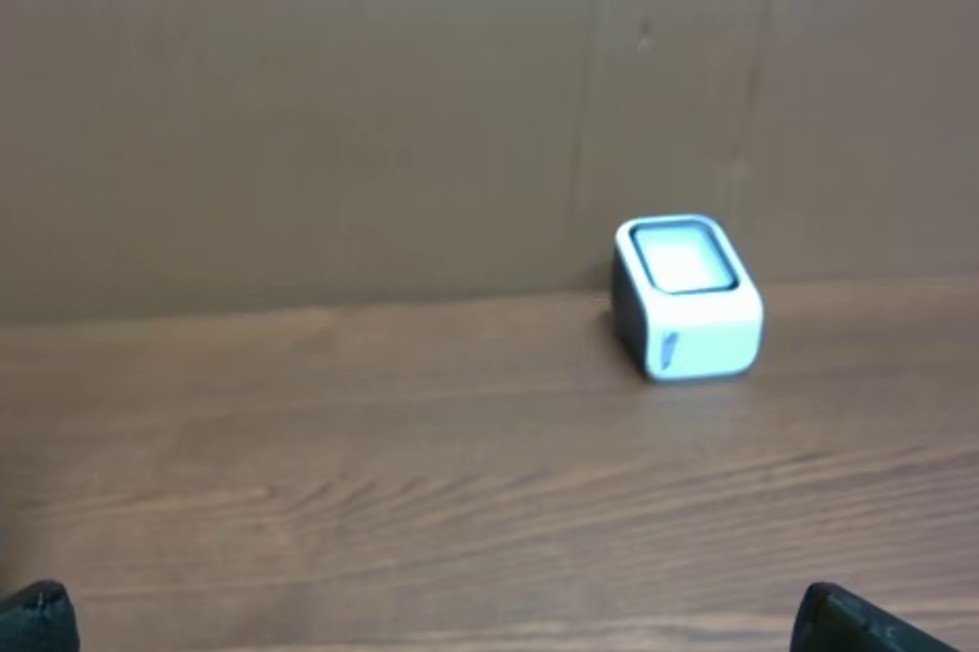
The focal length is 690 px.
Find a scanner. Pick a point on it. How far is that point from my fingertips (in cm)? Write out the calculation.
Where the fingertips would meet: pixel (415, 623), depth ≈ 9.5 cm
Scanner: pixel (687, 299), depth ≈ 51.6 cm
Forward = object depth - fingertip depth = 51.6 - 9.5 = 42.1 cm
Right of the fingertips ≈ 20.1 cm
Down from the fingertips ≈ -9.6 cm
Total distance = sqrt(forward^2 + right^2 + down^2) = sqrt(42.1^2 + 20.1^2 + (-9.6)^2) = 47.6 cm
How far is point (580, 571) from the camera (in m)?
0.385
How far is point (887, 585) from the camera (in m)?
0.368
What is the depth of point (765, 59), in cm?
56.8
